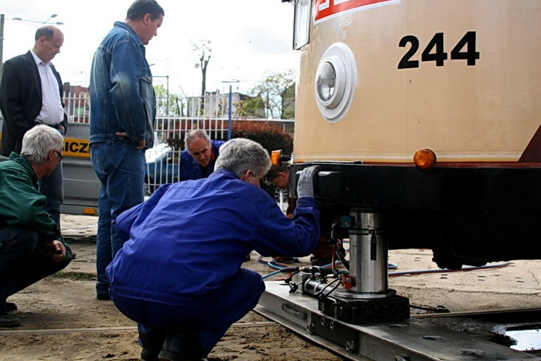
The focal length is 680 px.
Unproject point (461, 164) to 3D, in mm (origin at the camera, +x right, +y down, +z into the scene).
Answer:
(870, -71, 3114)

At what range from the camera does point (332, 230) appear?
3797mm

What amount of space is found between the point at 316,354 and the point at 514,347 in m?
1.20

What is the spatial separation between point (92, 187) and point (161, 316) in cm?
568

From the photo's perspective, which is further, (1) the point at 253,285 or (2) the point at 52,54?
(2) the point at 52,54

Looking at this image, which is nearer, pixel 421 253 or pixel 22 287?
pixel 22 287

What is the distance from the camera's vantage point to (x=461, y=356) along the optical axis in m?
2.83

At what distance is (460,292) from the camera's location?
5.56 metres

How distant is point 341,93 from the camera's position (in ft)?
11.3

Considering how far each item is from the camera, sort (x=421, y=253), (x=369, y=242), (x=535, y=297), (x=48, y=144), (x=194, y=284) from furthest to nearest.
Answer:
(x=421, y=253) > (x=535, y=297) > (x=48, y=144) > (x=369, y=242) > (x=194, y=284)

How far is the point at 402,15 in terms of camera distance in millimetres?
3242

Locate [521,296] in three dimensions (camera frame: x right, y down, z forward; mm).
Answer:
(2022, 940, 5495)

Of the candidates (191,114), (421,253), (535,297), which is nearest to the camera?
(535,297)

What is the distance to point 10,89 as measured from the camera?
5532 millimetres

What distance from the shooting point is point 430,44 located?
3.17 metres

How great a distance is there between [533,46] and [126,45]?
2737 mm

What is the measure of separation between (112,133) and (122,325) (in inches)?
55.6

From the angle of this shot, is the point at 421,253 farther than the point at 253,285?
Yes

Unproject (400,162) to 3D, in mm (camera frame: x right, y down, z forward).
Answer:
(612, -84, 3210)

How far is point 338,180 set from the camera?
3.31 meters

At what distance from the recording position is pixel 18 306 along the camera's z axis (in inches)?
178

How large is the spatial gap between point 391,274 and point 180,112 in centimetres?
737

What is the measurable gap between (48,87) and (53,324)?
8.31 ft
